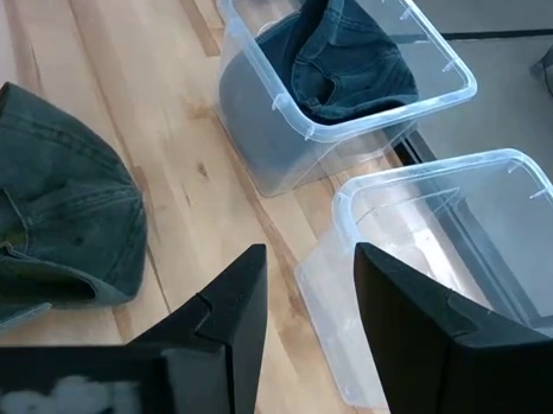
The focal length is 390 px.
What lateral correction lines the TCP up with the dark hat at (26,217)?
A) right by 23.0 cm B) left by 23.0 cm
-> B
Does the TCP fall short of the dark hat at (26,217) after 9 cm along its heading?
A) No B) Yes
-> B
